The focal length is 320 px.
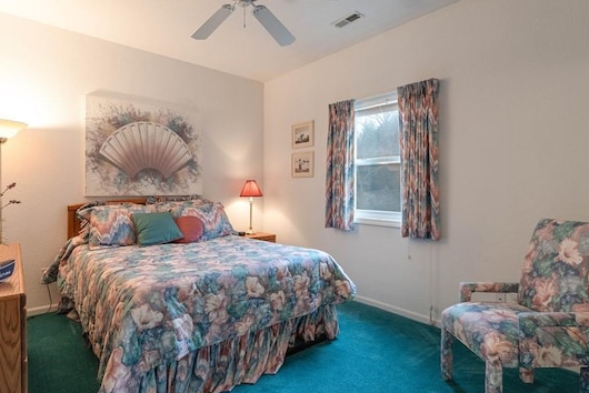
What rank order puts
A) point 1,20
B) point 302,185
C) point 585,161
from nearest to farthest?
point 585,161
point 1,20
point 302,185

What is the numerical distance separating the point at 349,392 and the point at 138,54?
12.2ft

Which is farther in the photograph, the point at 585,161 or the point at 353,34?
the point at 353,34

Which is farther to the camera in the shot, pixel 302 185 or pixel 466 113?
pixel 302 185

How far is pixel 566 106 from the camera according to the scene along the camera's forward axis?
224 cm

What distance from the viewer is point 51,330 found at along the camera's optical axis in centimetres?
254

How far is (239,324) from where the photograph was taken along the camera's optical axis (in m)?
1.95

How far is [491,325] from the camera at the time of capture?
5.64ft

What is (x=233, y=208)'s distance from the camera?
14.2 ft

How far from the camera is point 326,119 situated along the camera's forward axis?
3.78 meters

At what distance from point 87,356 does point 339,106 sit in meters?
3.18

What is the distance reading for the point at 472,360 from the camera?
7.65ft

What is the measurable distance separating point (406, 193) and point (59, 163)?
330 centimetres

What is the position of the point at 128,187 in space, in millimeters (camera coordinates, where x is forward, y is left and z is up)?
(3339, 1794, 104)

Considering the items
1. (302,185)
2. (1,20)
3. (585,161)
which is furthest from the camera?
(302,185)

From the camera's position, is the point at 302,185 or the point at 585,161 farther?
the point at 302,185

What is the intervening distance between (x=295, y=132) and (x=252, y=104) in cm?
84

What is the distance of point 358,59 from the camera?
3.43 m

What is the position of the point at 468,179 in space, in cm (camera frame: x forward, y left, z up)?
(269, -142, 14)

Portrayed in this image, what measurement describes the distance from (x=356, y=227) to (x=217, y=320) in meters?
2.03

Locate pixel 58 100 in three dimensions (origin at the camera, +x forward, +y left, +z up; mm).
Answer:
(2936, 2280, 928)

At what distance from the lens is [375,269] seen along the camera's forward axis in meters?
3.35

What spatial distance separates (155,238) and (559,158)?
3.16 m
